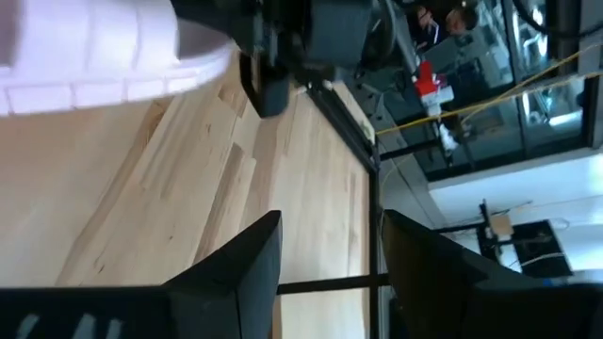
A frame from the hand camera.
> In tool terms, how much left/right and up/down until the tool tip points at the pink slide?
11.2 cm left and 5.8 cm up
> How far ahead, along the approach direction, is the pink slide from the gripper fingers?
5.9 cm
